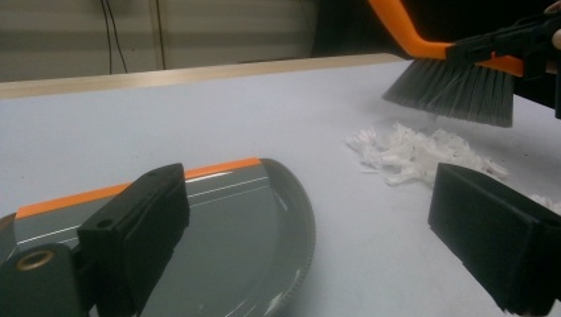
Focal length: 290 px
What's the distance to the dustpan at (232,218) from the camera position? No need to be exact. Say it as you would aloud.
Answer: Twenty-one centimetres
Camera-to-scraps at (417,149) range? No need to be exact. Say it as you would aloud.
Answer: Thirty-two centimetres
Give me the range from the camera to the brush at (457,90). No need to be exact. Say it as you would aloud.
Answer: Thirty-two centimetres
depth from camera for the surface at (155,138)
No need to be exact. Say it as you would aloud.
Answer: Twenty-eight centimetres
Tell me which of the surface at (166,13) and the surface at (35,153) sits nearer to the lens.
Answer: The surface at (35,153)
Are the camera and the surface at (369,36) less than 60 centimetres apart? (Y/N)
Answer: N
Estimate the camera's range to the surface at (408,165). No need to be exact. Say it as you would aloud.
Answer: Thirty centimetres
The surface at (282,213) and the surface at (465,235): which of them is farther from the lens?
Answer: The surface at (282,213)
